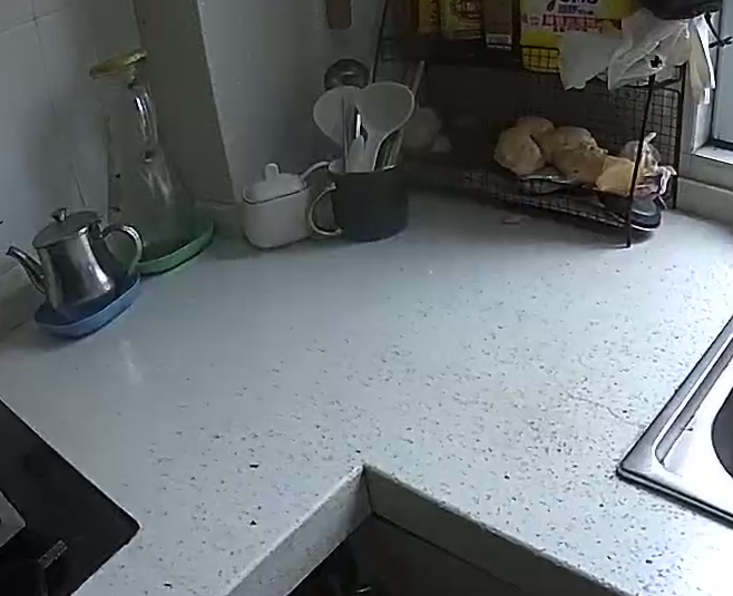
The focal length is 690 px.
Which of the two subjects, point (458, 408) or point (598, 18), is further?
point (598, 18)

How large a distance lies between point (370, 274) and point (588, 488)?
35.8cm

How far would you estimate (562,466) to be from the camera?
419 millimetres

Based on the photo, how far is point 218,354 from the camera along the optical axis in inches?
23.92

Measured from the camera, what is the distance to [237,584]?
380 millimetres

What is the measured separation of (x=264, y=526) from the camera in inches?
16.35

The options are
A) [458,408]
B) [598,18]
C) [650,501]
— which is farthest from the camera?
[598,18]

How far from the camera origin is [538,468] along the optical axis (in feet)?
1.377

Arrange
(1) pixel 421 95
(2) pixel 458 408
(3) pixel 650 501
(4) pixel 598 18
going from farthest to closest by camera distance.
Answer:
(1) pixel 421 95
(4) pixel 598 18
(2) pixel 458 408
(3) pixel 650 501

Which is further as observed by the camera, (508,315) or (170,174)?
(170,174)

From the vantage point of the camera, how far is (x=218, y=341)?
0.628m

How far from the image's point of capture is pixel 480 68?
809mm

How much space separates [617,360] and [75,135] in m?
0.676

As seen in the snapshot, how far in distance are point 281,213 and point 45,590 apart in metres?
0.487

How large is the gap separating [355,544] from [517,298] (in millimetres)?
265

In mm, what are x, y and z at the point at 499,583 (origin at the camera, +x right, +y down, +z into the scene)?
(85, 185, 407)

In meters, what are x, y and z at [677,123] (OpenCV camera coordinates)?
(0.345, -0.225, 0.724)

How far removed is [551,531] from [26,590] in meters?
0.344

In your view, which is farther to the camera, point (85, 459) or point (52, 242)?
point (52, 242)

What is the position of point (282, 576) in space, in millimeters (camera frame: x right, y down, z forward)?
(-58, 175, 409)

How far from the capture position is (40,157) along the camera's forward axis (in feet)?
2.480

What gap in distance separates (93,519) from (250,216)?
0.419m

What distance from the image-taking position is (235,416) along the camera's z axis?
523 millimetres
